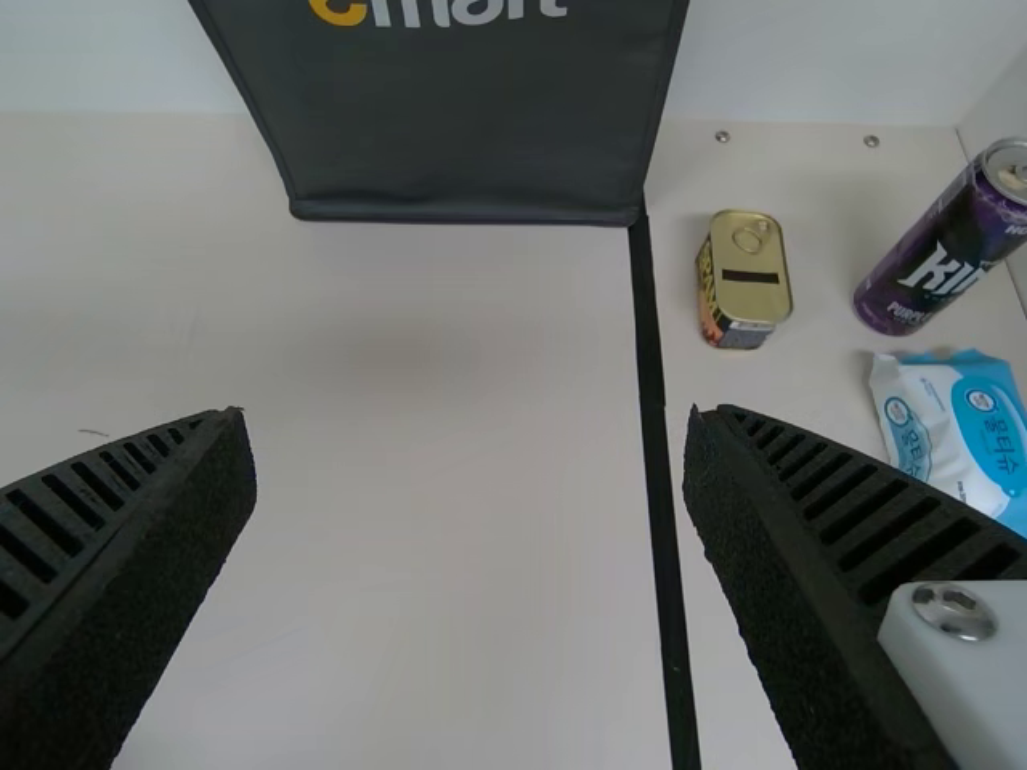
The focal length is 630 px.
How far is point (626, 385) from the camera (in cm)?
47.8
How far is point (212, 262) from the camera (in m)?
0.516
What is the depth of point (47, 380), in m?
0.469
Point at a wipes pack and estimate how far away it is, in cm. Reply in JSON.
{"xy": [950, 413], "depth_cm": 41.6}
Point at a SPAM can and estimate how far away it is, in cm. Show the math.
Pixel: (740, 263)
Edges: (741, 211), (747, 349)
Size in the image = sqrt((747 - 741)**2 + (349 - 211)**2) = 138 px
Physical size ~ 10.8 cm
Depth = focal length * physical size / size in the image = 630 * 10.8 / 138 = 49.3 cm
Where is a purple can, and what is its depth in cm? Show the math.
Pixel: (974, 225)
Edges: (926, 213), (987, 270)
Size in the image = sqrt((987 - 926)**2 + (270 - 213)**2) = 83 px
Physical size ~ 5.3 cm
Depth = focal length * physical size / size in the image = 630 * 5.3 / 83 = 40.2 cm
